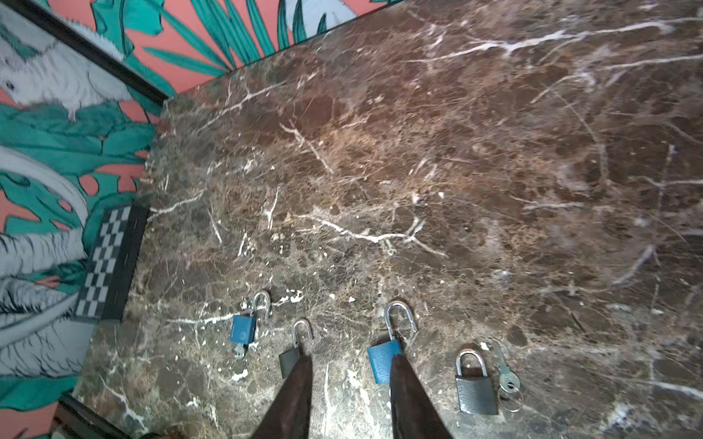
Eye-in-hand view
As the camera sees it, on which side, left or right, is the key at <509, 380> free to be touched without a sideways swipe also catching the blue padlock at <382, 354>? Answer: Right
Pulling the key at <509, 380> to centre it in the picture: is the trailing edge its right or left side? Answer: Right
